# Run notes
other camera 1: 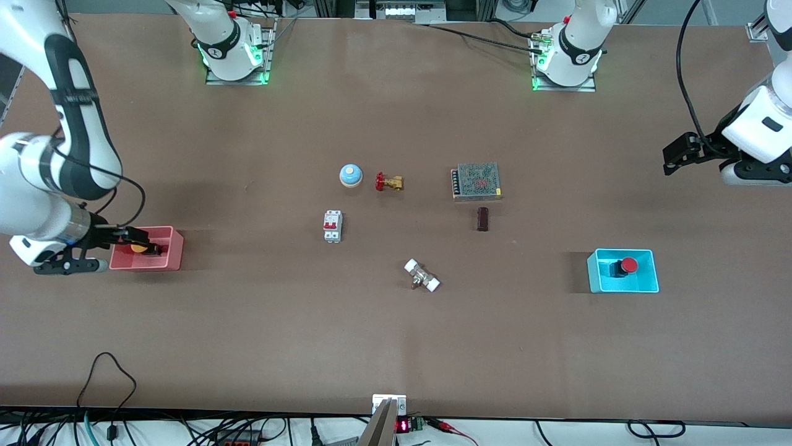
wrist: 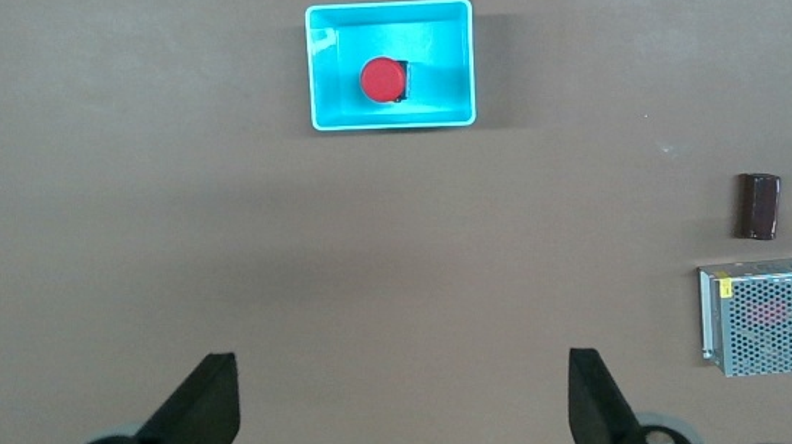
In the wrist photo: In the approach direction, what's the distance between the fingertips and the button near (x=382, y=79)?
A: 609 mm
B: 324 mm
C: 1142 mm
B
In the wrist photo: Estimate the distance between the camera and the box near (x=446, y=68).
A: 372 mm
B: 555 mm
B
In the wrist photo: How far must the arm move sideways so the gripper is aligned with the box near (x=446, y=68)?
14 mm to the right
